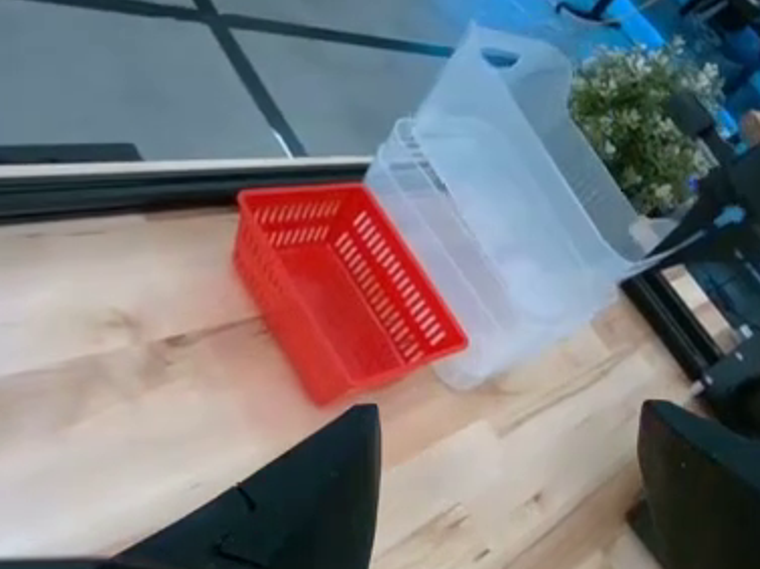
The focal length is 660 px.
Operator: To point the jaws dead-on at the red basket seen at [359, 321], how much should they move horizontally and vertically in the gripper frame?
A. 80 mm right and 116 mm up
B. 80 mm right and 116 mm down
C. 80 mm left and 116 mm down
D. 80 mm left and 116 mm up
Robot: C
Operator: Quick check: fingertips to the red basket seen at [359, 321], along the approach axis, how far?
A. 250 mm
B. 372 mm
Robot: B
